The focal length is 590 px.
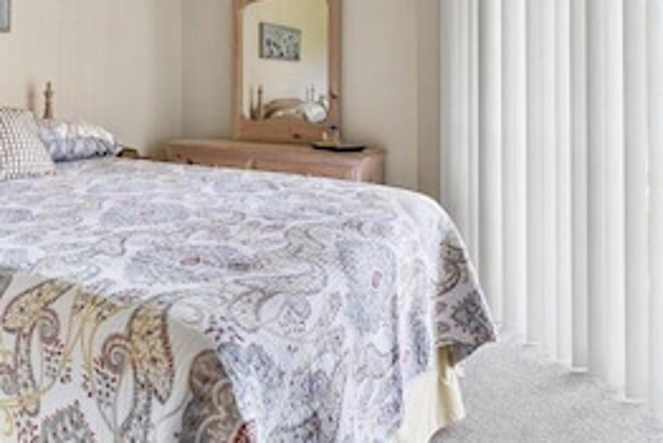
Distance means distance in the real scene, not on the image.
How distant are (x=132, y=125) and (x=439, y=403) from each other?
8.64ft

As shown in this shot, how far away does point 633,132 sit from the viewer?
8.56 feet

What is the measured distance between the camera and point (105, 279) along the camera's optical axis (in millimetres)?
1152

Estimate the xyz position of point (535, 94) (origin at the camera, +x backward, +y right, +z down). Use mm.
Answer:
(-3003, 870, -614)

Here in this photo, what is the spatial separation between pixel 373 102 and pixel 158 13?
1.69 metres

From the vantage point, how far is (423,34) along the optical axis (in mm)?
3632

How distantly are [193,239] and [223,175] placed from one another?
1.03 m

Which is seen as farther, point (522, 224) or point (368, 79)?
point (368, 79)

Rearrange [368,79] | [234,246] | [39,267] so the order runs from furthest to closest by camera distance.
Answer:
[368,79] > [234,246] > [39,267]

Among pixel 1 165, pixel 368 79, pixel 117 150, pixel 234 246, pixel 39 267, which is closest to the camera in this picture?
pixel 39 267

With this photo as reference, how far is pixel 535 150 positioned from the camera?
10.0ft

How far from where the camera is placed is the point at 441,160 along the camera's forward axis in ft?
12.0

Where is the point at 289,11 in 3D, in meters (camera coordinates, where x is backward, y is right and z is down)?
(-3.96, -0.29, -1.45)

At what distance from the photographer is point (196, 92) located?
14.4 ft

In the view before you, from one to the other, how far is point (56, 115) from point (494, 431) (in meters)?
2.64

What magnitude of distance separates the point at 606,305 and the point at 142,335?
2.28m

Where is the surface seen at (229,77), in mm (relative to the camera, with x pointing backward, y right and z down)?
(-4236, -757, -1066)

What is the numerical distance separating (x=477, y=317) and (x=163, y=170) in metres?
1.34

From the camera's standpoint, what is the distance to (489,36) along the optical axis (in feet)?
10.4

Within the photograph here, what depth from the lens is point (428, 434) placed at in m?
2.26

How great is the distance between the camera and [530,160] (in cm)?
310

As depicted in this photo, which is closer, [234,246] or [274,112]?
[234,246]
